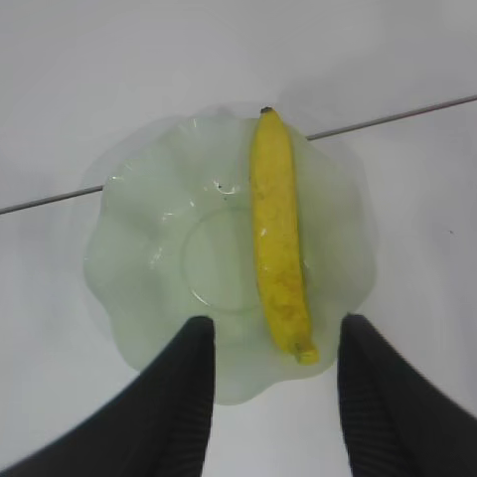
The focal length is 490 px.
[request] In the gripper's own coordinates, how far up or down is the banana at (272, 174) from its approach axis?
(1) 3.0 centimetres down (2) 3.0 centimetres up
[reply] (1) 3.0 centimetres down
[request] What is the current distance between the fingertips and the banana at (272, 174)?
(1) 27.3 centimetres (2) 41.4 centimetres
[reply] (1) 27.3 centimetres
